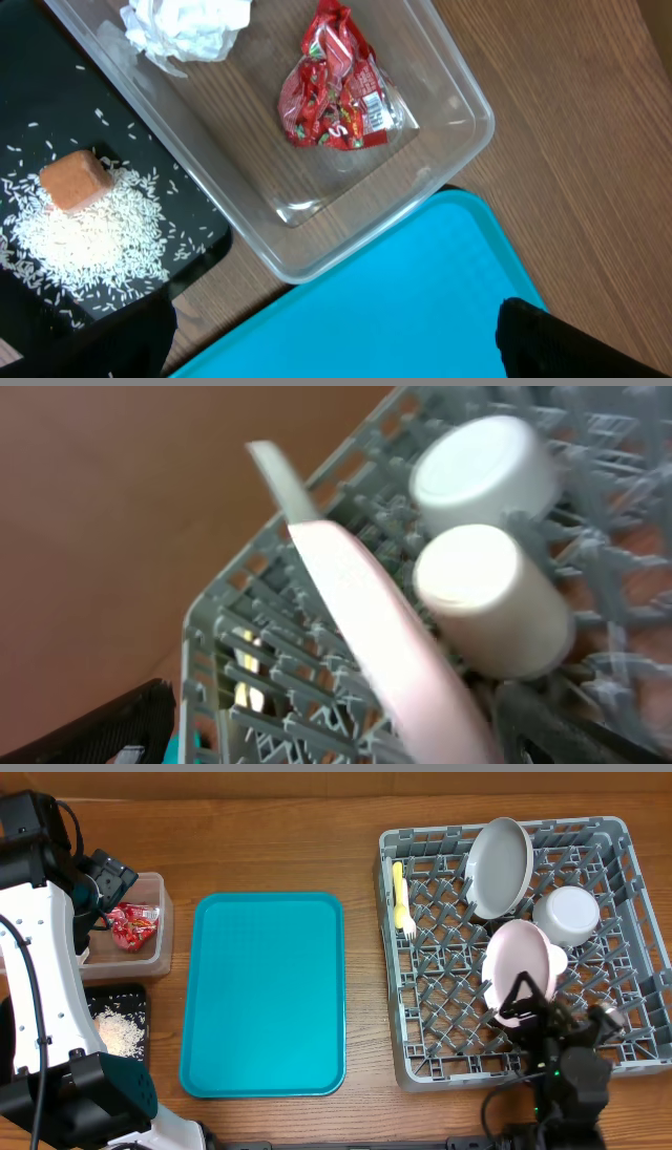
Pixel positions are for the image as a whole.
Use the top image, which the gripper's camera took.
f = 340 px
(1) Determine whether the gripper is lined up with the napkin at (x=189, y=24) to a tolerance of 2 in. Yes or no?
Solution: No
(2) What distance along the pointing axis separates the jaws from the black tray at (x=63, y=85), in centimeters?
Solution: 21.0 cm
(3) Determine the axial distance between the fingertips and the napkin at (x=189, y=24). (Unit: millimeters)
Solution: 168 mm
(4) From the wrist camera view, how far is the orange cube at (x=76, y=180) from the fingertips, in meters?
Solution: 0.264 m
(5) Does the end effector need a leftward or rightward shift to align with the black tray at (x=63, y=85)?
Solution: Left
